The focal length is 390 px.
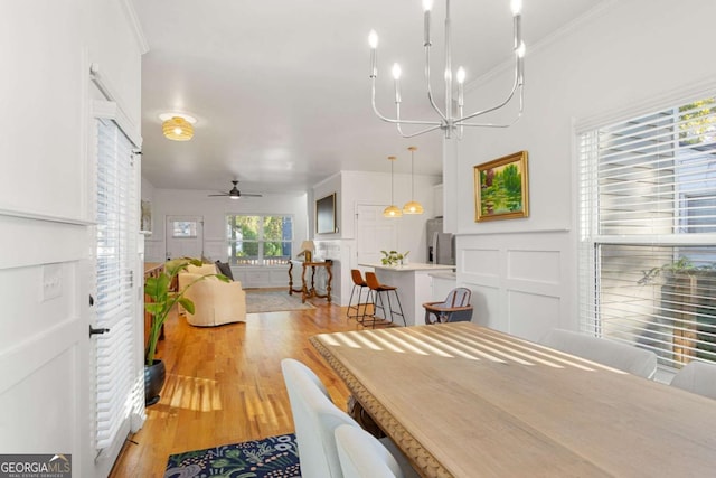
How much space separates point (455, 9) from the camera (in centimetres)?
230

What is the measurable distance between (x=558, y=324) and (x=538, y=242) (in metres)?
0.57

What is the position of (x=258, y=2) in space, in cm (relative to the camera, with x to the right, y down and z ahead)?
(-57, -136, 223)

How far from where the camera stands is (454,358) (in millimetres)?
1529

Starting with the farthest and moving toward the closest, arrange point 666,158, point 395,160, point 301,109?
point 395,160, point 301,109, point 666,158

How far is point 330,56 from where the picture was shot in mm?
2873

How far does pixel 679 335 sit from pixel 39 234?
283 centimetres

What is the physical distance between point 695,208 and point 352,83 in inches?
100

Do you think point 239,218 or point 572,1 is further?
point 239,218

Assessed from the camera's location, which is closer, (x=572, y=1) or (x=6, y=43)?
(x=6, y=43)

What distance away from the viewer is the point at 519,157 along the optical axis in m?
2.86

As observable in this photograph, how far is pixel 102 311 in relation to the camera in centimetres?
184

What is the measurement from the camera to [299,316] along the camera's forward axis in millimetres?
6305

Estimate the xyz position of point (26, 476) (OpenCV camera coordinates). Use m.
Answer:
(-0.93, 0.67, 1.08)

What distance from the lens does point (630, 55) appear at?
217 centimetres

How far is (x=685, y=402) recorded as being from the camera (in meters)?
1.09

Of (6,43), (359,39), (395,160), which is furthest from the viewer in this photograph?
(395,160)

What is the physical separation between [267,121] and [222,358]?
2614 mm

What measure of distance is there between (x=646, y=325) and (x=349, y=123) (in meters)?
3.41

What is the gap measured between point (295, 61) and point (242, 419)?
8.55 ft

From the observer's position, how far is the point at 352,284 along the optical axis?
749cm

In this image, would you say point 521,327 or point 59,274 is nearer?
point 59,274

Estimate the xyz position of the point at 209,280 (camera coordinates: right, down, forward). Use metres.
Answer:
(-2.13, 0.59, 5.55)
